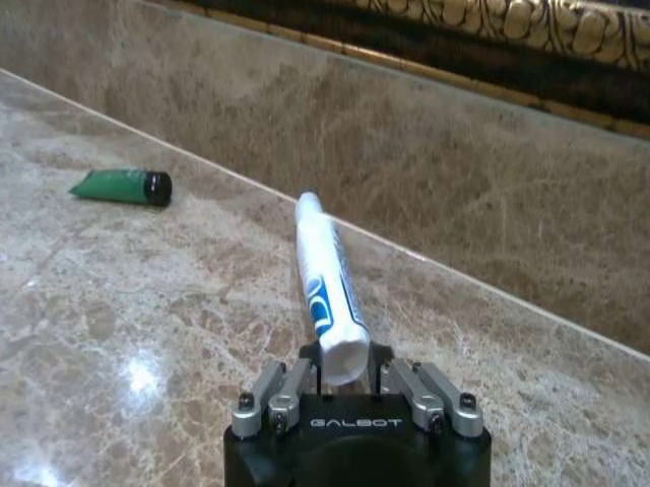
The offset in depth of the spot at <22, 264> relative to the spot at <103, 340> is 40 mm.
From the viewpoint of this photo, the spot at <195, 79> is 359 mm away.
Along the camera's viewing axis, the spot at <537, 456> is 215 mm out.
The distance between the lens and the spot at <590, 139> is 227 mm.
The depth of the spot at <191, 389> is 229 mm.
